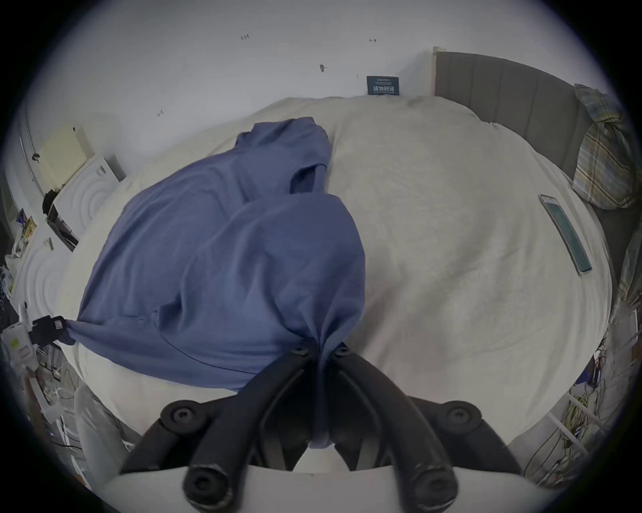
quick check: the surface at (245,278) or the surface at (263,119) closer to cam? It's the surface at (245,278).
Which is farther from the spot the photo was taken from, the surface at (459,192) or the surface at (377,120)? The surface at (377,120).
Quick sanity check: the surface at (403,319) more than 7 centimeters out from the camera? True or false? True
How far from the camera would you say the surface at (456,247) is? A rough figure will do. I'd estimate 16 centimeters.
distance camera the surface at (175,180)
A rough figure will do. Depth: 33 centimeters.
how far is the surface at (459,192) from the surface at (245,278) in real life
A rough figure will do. It's about 27 centimeters.
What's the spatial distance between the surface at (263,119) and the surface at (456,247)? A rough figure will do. I'd say 70 centimeters.
